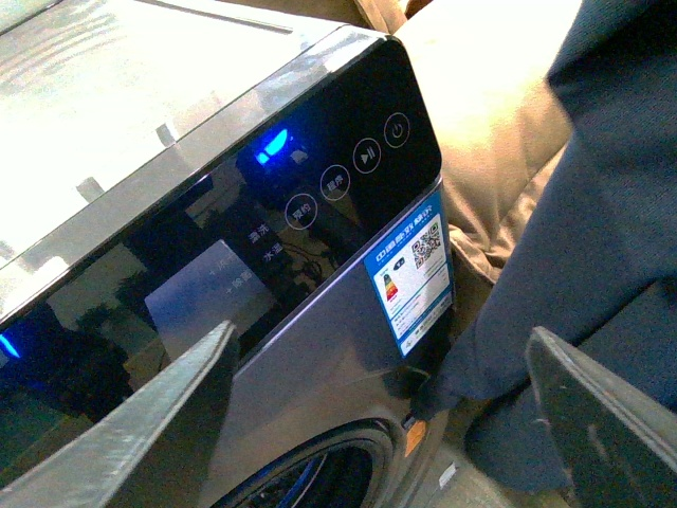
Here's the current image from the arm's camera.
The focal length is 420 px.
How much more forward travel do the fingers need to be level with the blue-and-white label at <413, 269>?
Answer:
Roughly 16.9 centimeters ahead of the tips.
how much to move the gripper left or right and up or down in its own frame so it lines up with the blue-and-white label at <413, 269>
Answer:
It's 4.1 centimeters to the right and 8.3 centimeters down.
